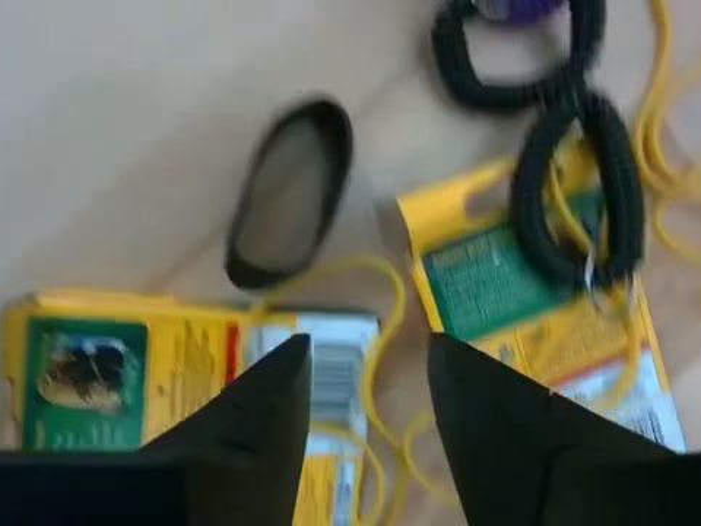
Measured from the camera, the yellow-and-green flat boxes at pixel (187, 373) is 5.1 inches away.
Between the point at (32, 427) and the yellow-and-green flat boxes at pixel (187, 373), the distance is 1.8 inches.
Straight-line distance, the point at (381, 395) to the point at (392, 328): 0.9 inches.
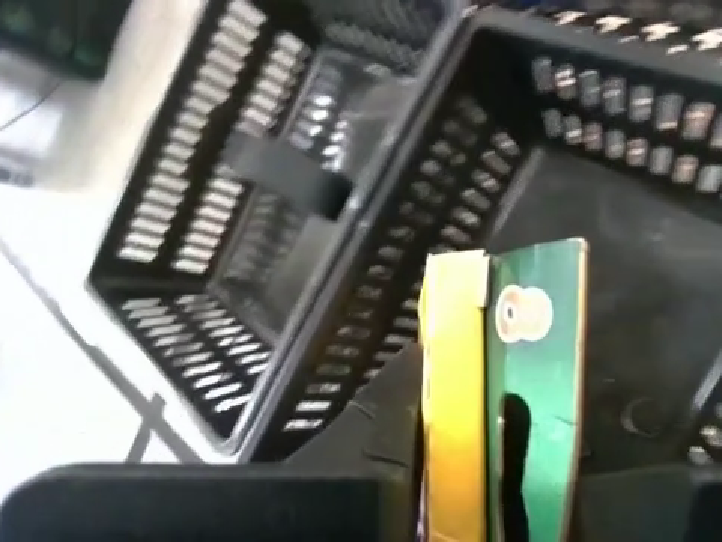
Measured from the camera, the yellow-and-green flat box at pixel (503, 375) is 2.5 inches away.
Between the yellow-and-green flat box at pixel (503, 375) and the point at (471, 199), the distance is 4.3 inches.
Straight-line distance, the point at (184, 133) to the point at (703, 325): 8.0 inches.
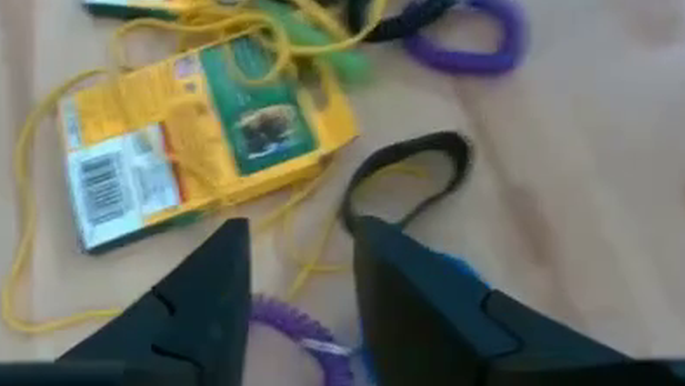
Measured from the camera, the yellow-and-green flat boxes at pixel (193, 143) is 8.6 inches away.
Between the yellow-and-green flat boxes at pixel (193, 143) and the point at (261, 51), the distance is 1.9 inches.
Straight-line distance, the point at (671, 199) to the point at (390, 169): 4.1 inches.
